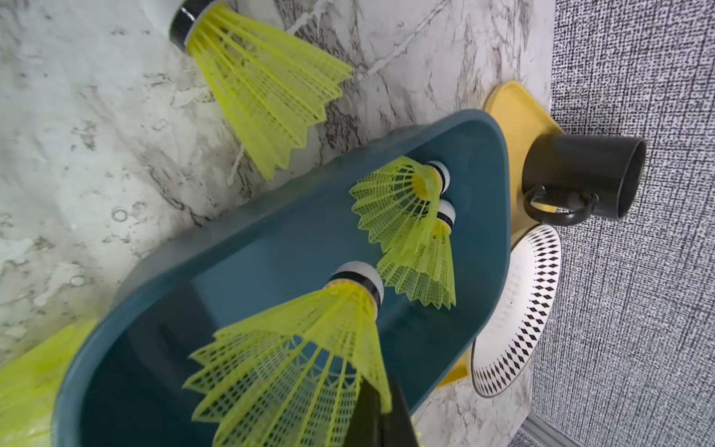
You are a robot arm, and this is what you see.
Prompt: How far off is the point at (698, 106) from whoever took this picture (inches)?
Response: 11.4 in

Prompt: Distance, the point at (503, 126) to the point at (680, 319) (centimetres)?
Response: 36.4 cm

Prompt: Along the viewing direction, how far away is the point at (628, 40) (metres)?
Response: 0.309 m

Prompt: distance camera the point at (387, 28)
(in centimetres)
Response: 18.8 cm

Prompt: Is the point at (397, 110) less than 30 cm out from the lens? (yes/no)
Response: yes

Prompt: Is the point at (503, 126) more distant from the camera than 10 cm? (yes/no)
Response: yes

